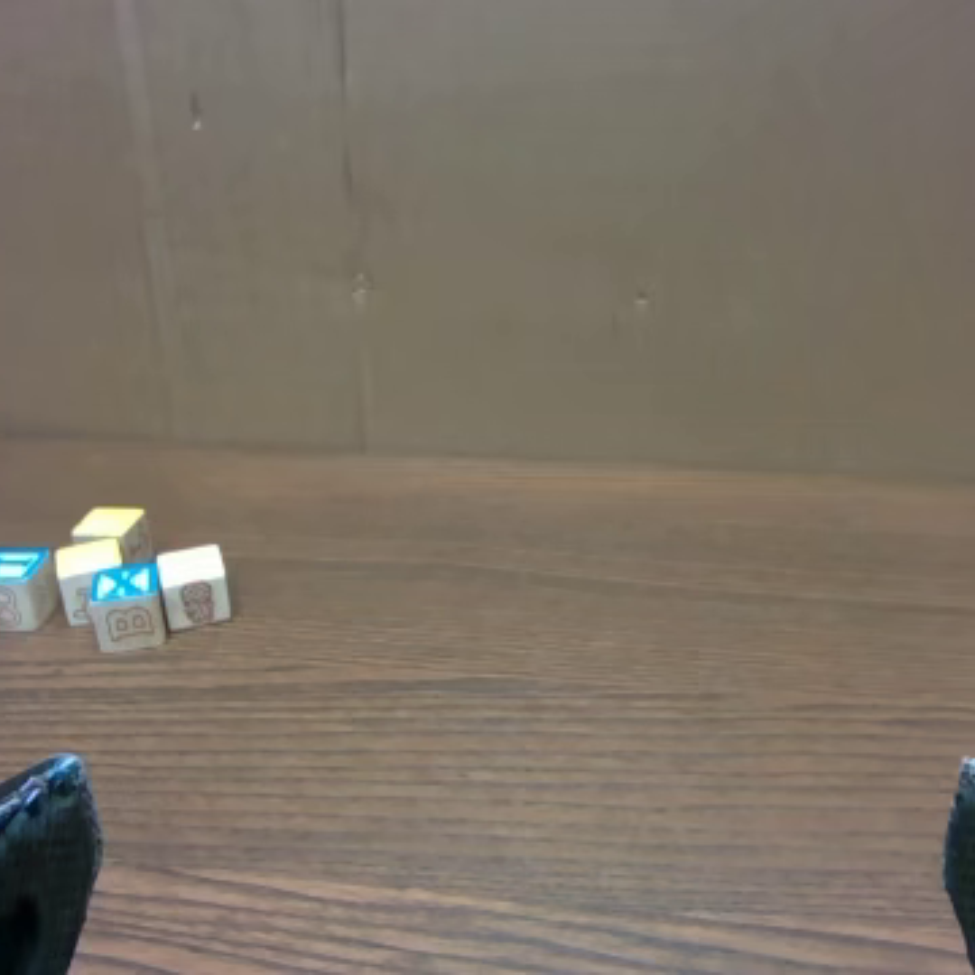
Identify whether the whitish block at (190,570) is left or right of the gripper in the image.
Left.
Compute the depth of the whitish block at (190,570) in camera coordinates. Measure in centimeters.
Roughly 43.7 centimetres.
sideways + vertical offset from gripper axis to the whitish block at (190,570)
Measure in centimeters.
Left by 16.5 centimetres, down by 14.9 centimetres.
